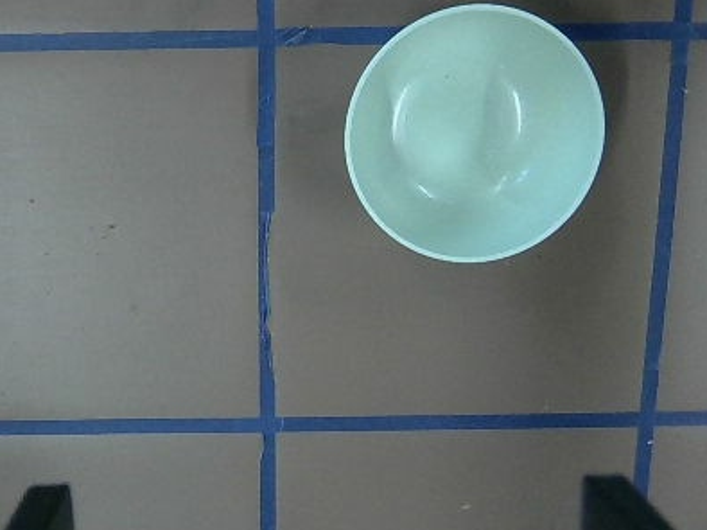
Estimate the distance between the fingertips and the green bowl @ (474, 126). Report lengths in centimeters. Round it.

35 centimetres

